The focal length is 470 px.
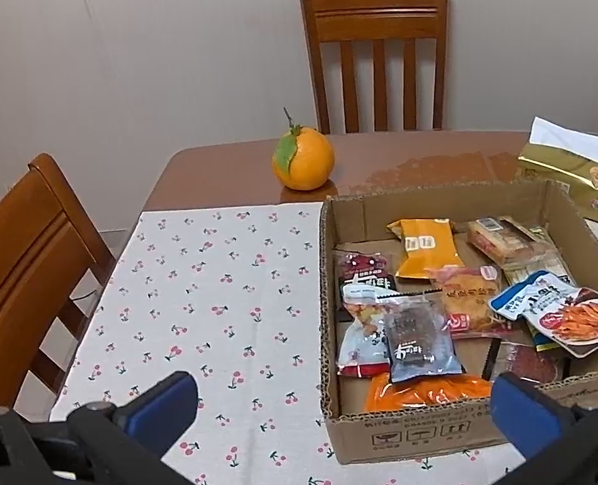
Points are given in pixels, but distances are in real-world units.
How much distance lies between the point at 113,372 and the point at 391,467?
10.67 inches

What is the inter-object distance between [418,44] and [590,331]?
102.9 cm

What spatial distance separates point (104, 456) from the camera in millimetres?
74

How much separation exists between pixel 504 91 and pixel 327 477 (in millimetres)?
1246

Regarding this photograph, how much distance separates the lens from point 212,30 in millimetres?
1202

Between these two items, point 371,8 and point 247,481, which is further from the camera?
point 371,8

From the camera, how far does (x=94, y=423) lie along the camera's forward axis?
0.280ft

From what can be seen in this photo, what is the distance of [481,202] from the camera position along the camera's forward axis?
457mm

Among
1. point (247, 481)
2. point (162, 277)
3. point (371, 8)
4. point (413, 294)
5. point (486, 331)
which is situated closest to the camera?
point (247, 481)

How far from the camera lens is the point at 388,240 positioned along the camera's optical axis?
19.28 inches

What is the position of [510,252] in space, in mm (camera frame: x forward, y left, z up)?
(393, -189, -8)

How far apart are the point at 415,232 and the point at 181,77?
1.088 m

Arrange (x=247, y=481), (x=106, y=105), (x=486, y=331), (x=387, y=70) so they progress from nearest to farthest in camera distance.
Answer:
(x=247, y=481) → (x=486, y=331) → (x=387, y=70) → (x=106, y=105)

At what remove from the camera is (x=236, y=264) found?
0.509 meters

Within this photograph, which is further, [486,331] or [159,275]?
[159,275]

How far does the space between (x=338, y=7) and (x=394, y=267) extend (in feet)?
2.888

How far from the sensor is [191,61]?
1.270 metres

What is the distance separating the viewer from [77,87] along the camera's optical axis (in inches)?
52.62

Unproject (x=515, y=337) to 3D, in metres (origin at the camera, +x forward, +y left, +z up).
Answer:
(0.357, -0.180, -0.079)

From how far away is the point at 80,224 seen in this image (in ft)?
1.817

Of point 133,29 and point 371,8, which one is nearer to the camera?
point 371,8

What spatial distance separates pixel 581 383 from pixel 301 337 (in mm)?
247

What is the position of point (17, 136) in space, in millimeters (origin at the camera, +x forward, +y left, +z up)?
(1473, 1043, 396)
